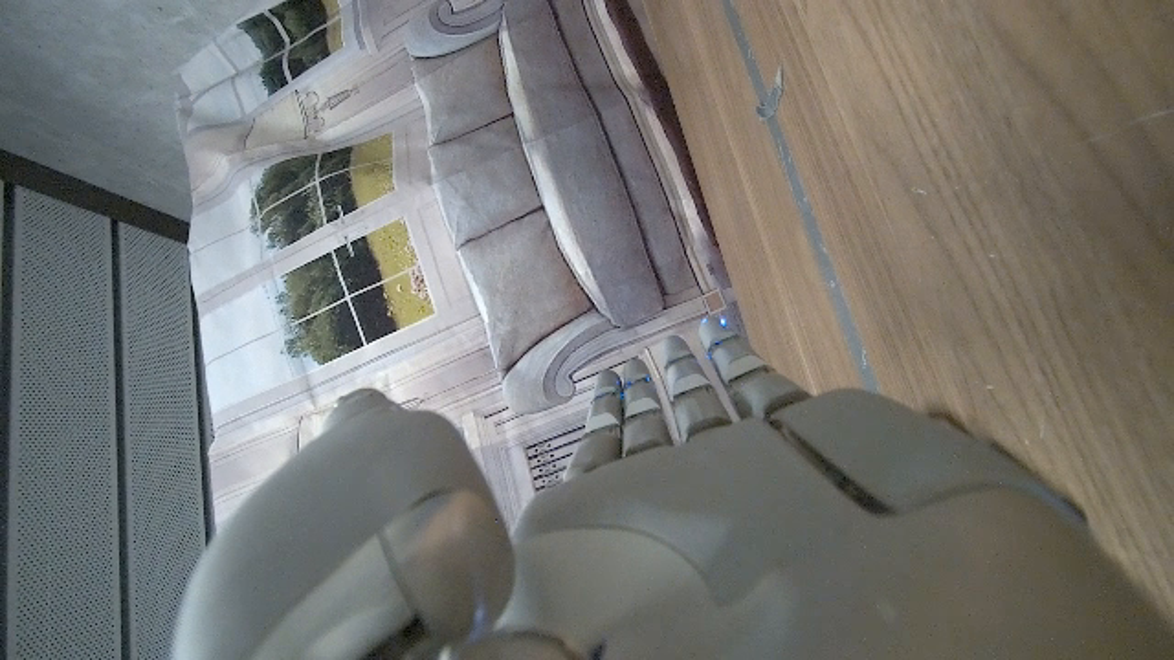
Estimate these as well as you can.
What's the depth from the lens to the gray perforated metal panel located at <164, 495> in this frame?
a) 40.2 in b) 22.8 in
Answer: a
